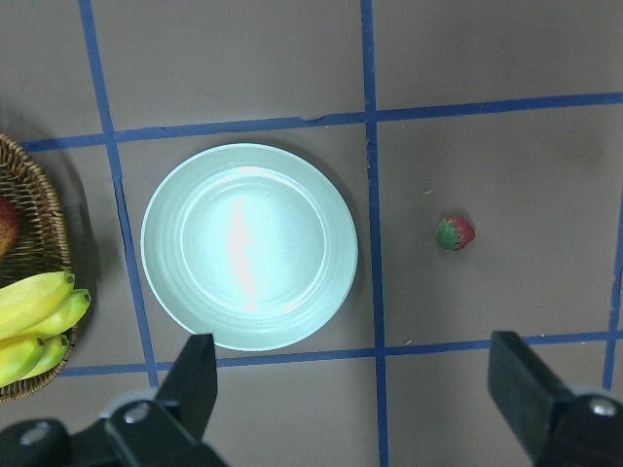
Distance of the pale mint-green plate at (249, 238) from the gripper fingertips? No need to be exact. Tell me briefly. Estimated at 29 cm.
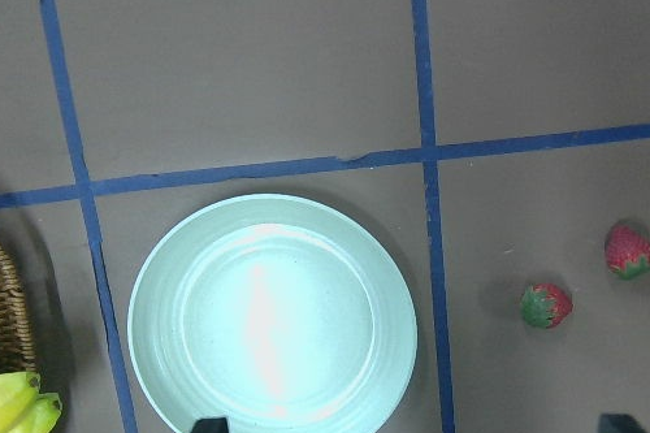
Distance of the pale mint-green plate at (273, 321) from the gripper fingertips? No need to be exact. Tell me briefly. Estimated at 29 cm.
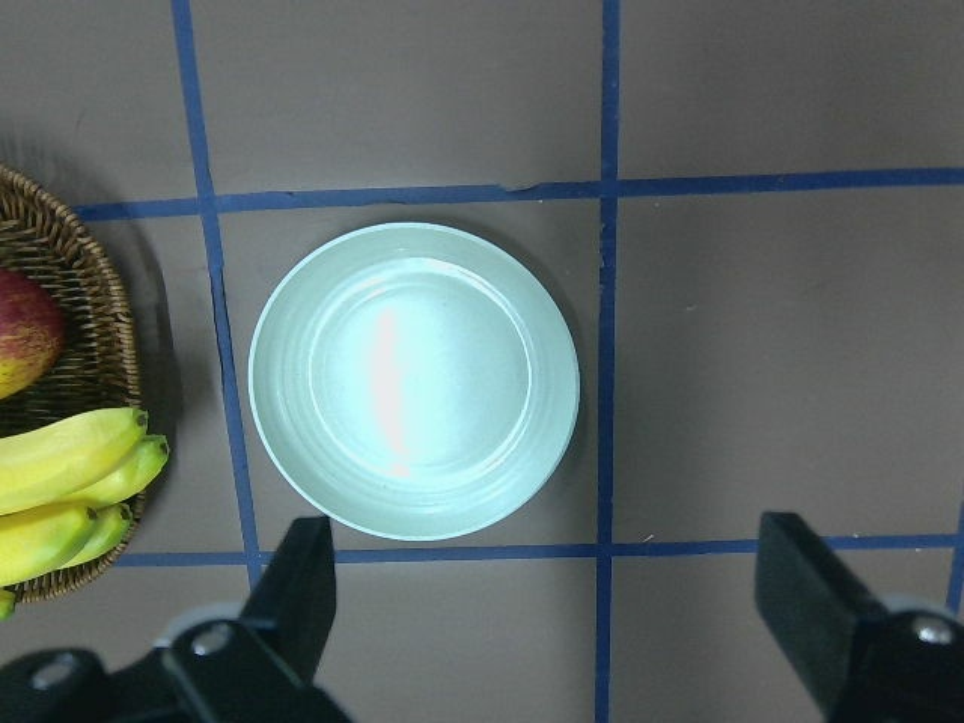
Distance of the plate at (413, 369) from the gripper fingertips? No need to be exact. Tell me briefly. Estimated at 29 cm.
